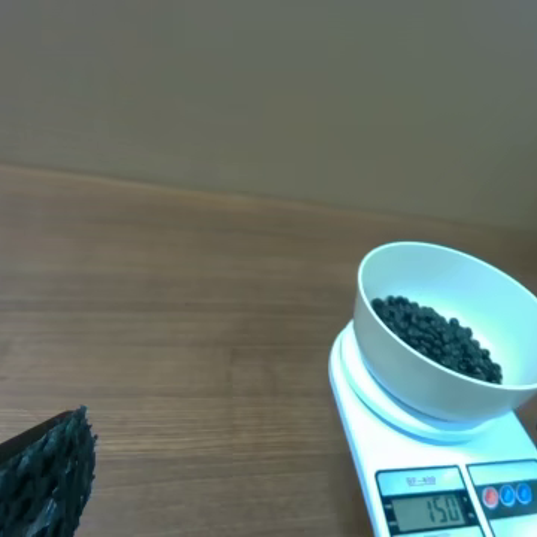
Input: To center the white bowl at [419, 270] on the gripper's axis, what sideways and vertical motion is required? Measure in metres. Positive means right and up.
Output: 0.082, -0.122
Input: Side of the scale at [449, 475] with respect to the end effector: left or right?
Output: right
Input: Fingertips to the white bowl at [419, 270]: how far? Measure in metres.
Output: 0.356
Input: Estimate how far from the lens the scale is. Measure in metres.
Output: 0.338
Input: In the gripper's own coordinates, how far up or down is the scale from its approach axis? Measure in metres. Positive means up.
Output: -0.205
